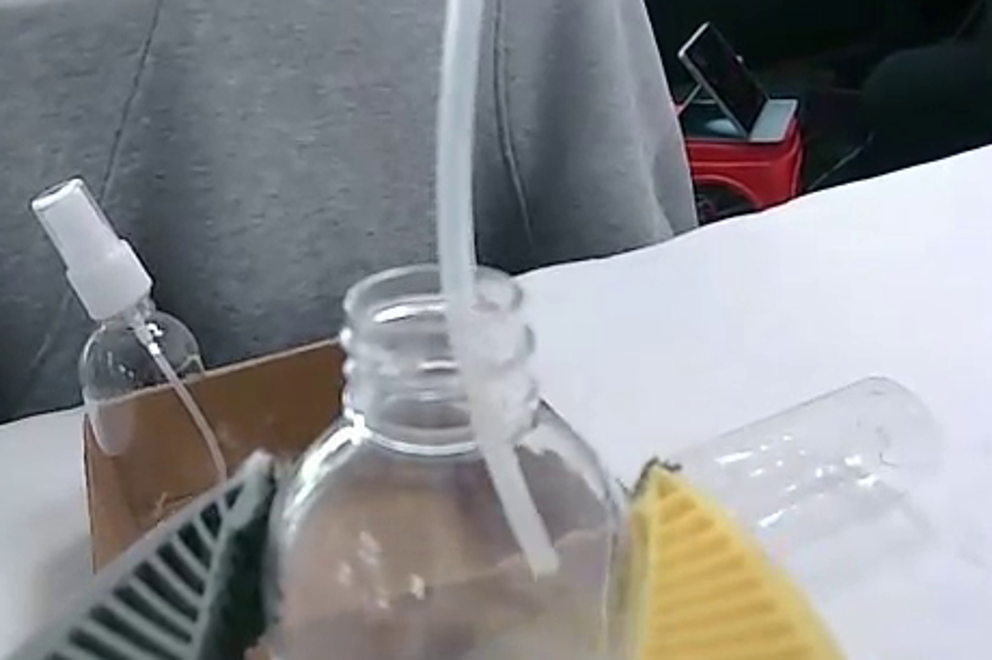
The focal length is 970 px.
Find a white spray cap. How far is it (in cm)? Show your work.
Pixel: (108, 275)
Edges: (53, 190), (128, 308)
Size in the image = sqrt((128 - 53)^2 + (308 - 190)^2) = 140 px
True size: about 4.6 cm
Distance from the camera = focal length * true size / size in the image = 970 * 4.6 / 140 = 31.9 cm
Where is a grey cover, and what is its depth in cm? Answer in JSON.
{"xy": [242, 102], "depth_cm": 51.9}
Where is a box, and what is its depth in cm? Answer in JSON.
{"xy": [270, 404], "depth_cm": 40.2}
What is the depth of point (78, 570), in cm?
39.1
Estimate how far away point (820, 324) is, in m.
0.454
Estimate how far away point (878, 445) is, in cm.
36.2
